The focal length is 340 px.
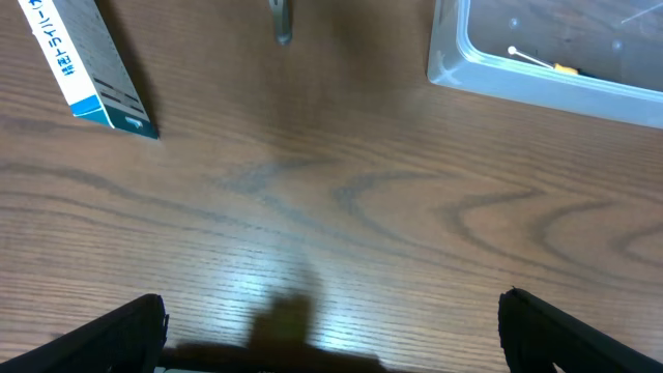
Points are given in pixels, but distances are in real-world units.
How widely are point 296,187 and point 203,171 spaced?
3.43 inches

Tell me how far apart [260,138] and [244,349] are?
0.198 m

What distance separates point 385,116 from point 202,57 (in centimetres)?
18.2

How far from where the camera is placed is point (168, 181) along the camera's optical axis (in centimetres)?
30.7

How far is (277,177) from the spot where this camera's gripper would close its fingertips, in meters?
0.233

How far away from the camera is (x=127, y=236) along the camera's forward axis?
303 mm

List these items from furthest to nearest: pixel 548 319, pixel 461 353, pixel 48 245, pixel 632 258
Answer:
pixel 632 258 > pixel 461 353 > pixel 48 245 > pixel 548 319

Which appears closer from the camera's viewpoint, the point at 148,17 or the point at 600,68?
the point at 148,17

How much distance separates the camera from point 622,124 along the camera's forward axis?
35.7 cm

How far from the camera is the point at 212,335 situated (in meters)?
0.310

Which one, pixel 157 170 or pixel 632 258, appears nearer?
pixel 157 170

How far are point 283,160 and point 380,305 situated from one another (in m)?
0.169

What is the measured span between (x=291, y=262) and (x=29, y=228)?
0.232 meters

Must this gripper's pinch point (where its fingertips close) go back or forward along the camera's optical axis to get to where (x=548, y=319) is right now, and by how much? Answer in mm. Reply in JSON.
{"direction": "back", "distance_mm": 22}

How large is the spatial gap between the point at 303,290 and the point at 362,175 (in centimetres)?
12.3

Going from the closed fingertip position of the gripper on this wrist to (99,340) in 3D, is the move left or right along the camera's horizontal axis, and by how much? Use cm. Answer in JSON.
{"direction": "left", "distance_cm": 4.9}

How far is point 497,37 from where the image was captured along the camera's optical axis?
0.343 m

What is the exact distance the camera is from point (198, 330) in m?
0.309

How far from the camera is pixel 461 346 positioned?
1.102 feet

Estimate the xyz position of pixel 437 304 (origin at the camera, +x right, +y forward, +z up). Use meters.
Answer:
(0.103, 0.334, -0.116)

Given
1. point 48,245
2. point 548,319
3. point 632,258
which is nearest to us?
point 548,319

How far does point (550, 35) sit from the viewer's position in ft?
1.146

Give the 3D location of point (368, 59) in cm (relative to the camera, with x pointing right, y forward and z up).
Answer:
(3.4, 32.8, 12.5)

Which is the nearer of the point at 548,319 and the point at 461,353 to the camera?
the point at 548,319

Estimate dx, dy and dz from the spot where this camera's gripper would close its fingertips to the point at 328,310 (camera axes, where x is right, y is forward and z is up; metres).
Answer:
(-0.004, 0.227, -0.084)

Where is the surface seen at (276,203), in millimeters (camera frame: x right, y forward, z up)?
(-54, 318, -16)

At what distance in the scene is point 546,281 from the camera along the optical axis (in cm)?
34.7
